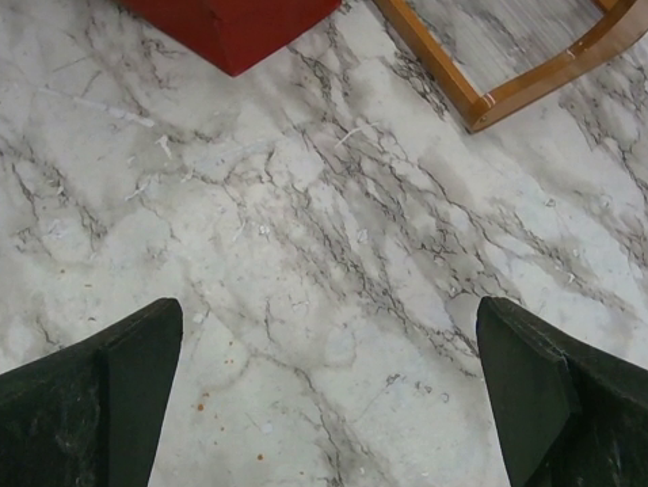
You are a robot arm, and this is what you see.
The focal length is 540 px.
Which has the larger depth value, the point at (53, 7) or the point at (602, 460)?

point at (53, 7)

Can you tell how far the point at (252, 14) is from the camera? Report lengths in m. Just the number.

0.38

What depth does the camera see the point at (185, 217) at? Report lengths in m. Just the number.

0.37

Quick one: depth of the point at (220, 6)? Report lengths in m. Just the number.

0.36

